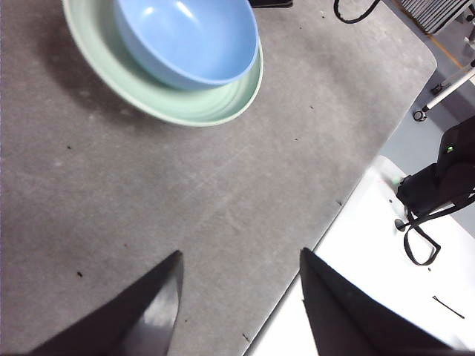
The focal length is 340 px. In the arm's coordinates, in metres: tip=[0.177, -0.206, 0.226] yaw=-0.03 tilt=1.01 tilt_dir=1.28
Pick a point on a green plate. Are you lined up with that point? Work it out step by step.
Green plate: at (90, 18)
Spot straight below the gripper: (150, 343)
Error right in the image ≈ -0.119 m
Error up in the image ≈ 0.300 m
Image right, in the arm's axes = (cos(yaw), sin(yaw)) = (cos(-0.03), sin(-0.03)) = (1.000, -0.030)
Image up, in the arm's axes = (-sin(yaw), cos(yaw)) = (0.030, 1.000)
Move = error right * image right + error up * image up = -0.119 * (1.000, -0.030) + 0.300 * (0.030, 1.000) = (-0.110, 0.304) m
Target = tip + move = (0.177, -0.206) + (-0.110, 0.304) = (0.067, 0.098) m
Length of the move = sqrt((-0.110)^2 + 0.304^2) = 0.323 m
Lined up (within 0.02 m)? 0.323 >= 0.02, so no
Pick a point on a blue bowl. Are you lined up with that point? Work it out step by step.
Blue bowl: at (195, 44)
Spot straight below the gripper: (150, 343)
Error right in the image ≈ -0.004 m
Error up in the image ≈ 0.320 m
Image right, in the arm's axes = (cos(yaw), sin(yaw)) = (cos(-0.03), sin(-0.03)) = (1.000, -0.030)
Image up, in the arm's axes = (-sin(yaw), cos(yaw)) = (0.030, 1.000)
Move = error right * image right + error up * image up = -0.004 * (1.000, -0.030) + 0.320 * (0.030, 1.000) = (0.006, 0.320) m
Target = tip + move = (0.177, -0.206) + (0.006, 0.320) = (0.183, 0.114) m
Length of the move = sqrt(0.006^2 + 0.320^2) = 0.320 m
Lined up (within 0.02 m)? 0.320 >= 0.02, so no
